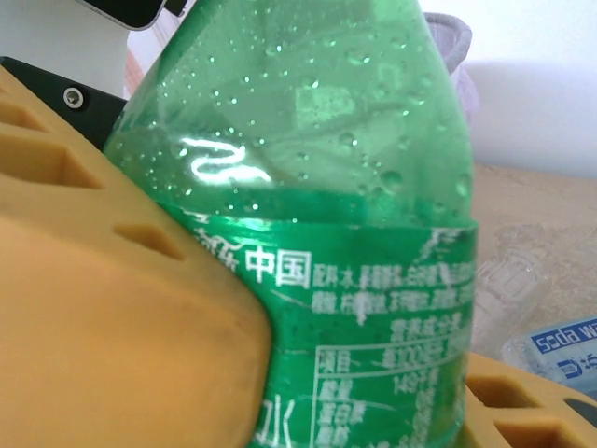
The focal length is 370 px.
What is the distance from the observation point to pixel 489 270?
0.375 m

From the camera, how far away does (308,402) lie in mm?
44

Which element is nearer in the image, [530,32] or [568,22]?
[568,22]

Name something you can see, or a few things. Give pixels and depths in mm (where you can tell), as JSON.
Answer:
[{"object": "green label", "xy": [372, 308]}, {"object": "blue label", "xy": [550, 346], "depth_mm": 303}]

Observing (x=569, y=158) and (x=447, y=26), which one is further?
(x=569, y=158)

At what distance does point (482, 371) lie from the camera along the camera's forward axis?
0.071 m

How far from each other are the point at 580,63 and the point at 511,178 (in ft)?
0.553

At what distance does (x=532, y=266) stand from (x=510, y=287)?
3.4 centimetres

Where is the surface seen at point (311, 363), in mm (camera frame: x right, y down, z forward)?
(2, 17, 44)

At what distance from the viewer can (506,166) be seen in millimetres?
586

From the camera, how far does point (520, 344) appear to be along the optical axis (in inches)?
12.37

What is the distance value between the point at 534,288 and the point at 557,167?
278 millimetres

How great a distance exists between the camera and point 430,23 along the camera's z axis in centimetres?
34.1

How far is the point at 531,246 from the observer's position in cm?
45.1

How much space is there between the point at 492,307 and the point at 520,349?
47 mm

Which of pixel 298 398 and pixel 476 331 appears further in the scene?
pixel 476 331

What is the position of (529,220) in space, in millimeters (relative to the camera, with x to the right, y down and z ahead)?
(309, -1, 483)

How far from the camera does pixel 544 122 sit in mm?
519
